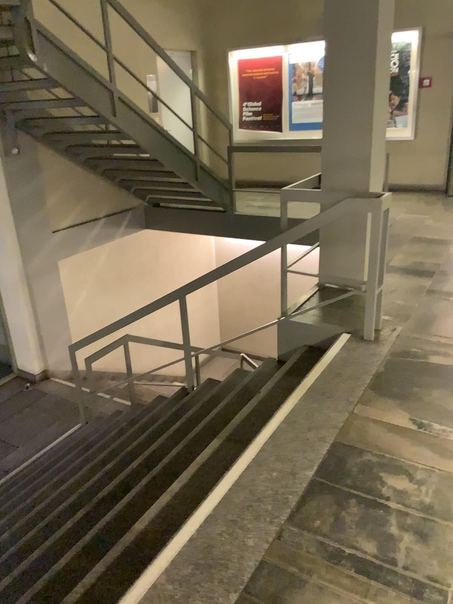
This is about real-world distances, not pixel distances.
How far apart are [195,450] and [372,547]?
45.5 inches

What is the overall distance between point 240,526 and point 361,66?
303cm

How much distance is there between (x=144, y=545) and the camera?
6.44 ft

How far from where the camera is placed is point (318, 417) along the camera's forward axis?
2.46 metres

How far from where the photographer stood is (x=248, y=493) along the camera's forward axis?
2008 millimetres

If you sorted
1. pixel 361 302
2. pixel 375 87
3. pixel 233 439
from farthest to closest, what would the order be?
1. pixel 375 87
2. pixel 361 302
3. pixel 233 439

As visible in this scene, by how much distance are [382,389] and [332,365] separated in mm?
358

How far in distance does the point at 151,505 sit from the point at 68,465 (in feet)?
5.90

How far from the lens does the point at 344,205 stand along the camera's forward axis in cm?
308

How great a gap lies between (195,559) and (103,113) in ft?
13.7

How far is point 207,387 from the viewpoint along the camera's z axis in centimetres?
380

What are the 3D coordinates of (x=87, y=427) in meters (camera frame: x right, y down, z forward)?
(-1.35, 1.29, 4.89)

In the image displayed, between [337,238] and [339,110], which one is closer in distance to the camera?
[339,110]

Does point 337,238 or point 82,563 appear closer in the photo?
point 82,563

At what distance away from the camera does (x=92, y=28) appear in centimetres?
444

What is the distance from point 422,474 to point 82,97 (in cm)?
411

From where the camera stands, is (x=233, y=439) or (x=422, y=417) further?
(x=233, y=439)

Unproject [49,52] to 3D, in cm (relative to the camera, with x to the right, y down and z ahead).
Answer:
(-143, -198, 407)

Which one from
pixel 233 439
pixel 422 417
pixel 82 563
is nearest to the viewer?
pixel 82 563

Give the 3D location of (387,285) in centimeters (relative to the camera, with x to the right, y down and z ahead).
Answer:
(135, -8, 420)

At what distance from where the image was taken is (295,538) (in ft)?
5.86

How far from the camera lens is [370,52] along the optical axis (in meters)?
3.41

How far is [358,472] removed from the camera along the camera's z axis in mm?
2084
